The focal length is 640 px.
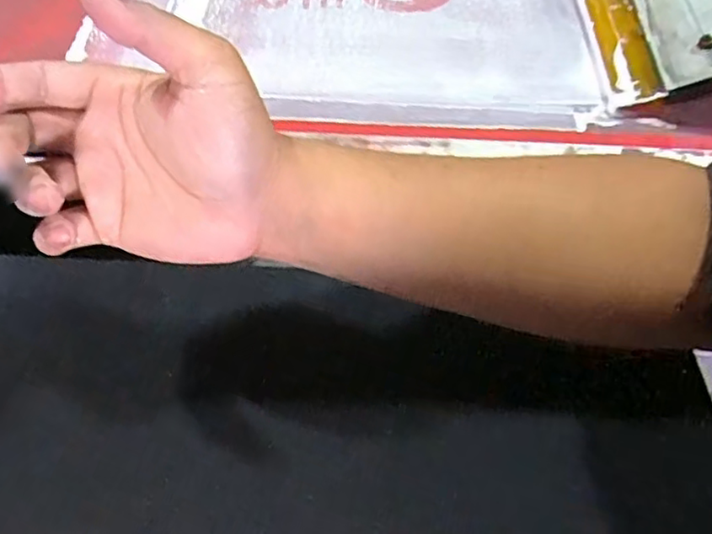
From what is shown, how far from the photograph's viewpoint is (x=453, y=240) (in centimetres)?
26.1

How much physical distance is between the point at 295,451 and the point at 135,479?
74 mm

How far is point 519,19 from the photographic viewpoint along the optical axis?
456 mm

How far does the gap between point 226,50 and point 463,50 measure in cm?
26.9

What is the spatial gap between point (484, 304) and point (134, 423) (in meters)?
0.169

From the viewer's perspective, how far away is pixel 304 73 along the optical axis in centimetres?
42.0

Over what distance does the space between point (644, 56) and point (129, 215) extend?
0.335 m

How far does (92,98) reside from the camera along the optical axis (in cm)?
23.5

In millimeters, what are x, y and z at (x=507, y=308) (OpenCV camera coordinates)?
(60, 16, 281)

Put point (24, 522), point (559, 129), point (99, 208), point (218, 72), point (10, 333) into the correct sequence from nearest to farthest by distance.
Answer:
point (218, 72)
point (99, 208)
point (24, 522)
point (10, 333)
point (559, 129)

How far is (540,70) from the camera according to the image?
0.432 meters

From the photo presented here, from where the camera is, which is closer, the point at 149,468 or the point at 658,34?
the point at 149,468

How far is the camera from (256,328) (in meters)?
0.325

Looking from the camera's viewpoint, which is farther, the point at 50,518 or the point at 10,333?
the point at 10,333

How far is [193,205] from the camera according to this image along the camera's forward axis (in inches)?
9.17

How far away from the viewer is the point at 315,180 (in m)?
0.243

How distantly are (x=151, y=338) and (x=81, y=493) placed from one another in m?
0.077

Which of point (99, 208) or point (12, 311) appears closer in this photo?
point (99, 208)

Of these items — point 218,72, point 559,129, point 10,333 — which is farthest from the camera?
point 559,129

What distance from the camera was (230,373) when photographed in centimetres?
31.7

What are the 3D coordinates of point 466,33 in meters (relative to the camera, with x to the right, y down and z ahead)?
(0.076, -0.166, 0.455)

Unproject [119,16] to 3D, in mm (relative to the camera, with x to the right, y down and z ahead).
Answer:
(-79, -84, 198)

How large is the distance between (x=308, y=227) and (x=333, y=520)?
0.428 feet
